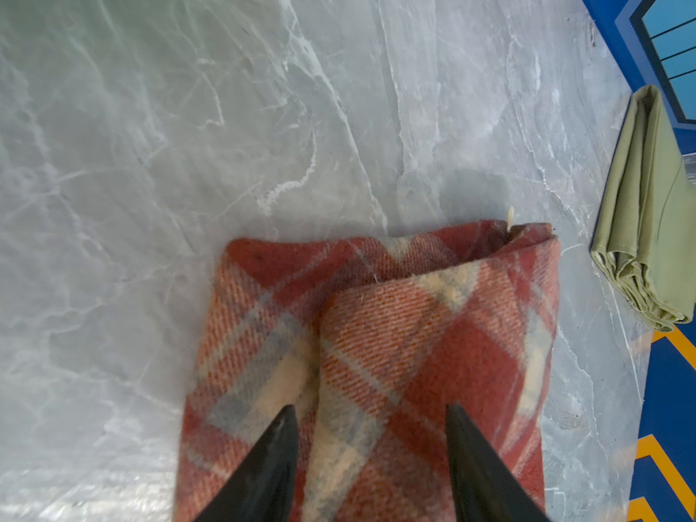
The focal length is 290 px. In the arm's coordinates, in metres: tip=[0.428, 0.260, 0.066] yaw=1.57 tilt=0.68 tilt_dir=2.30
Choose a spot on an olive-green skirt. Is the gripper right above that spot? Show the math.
Olive-green skirt: pixel (650, 216)
Going straight down, the gripper lands at: (344, 396)
Error right in the picture ≈ 0.345 m
Error up in the picture ≈ 0.076 m
Picture right, in the arm's axes = (cos(yaw), sin(yaw)) = (cos(1.57), sin(1.57)) = (0.001, 1.000)
Picture up, in the arm's axes = (-sin(yaw), cos(yaw)) = (-1.000, 0.001)
Move = error right × picture right + error up × picture up = 0.345 × (0.001, 1.000) + 0.076 × (-1.000, 0.001) = (-0.076, 0.345) m
Target = tip + move = (0.428, 0.260) + (-0.076, 0.345) = (0.352, 0.605) m
Length of the move = √((-0.076)² + 0.345²) = 0.353 m
Lined up (within 0.02 m)? 0.353 ≥ 0.02, so no
